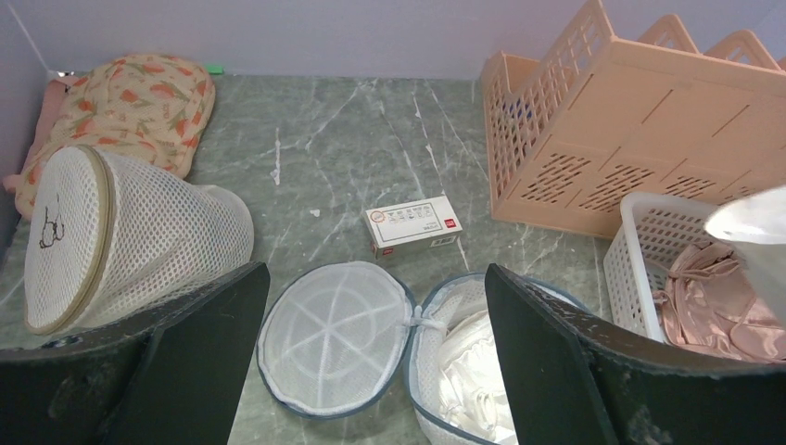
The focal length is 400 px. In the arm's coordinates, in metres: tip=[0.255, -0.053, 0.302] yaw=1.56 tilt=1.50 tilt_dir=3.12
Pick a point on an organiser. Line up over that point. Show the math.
Organiser: at (650, 138)
Going straight down, the gripper lands at: (338, 404)
Gap right in the image: about 0.295 m
Gap up in the image: about 0.242 m
Image right, in the arm's axes = (cos(yaw), sin(yaw)) = (cos(1.56), sin(1.56)) = (0.011, 1.000)
Image up, in the arm's axes = (-sin(yaw), cos(yaw)) = (-1.000, 0.011)
Move = gap right * image right + gap up * image up = 0.295 * (0.011, 1.000) + 0.242 * (-1.000, 0.011) = (-0.239, 0.298) m
Goal = tip + move = (0.255, -0.053) + (-0.239, 0.298) = (0.016, 0.245) m
Distance to move = sqrt((-0.239)^2 + 0.298^2) = 0.382 m
Already lined up (within 0.02 m)? 0.382 >= 0.02, so no
